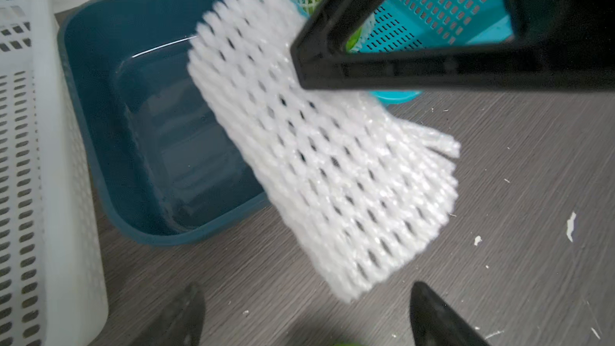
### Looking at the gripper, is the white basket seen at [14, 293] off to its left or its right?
Left.

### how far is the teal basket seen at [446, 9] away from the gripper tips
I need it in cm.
38.4cm.

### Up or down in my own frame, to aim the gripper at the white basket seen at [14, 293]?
Down.

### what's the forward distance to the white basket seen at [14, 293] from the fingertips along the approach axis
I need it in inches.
2.6in.

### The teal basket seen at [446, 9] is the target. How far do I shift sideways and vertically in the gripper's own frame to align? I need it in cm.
Right: 19.0cm and up: 9.0cm.

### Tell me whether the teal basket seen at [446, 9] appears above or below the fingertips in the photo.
Above.

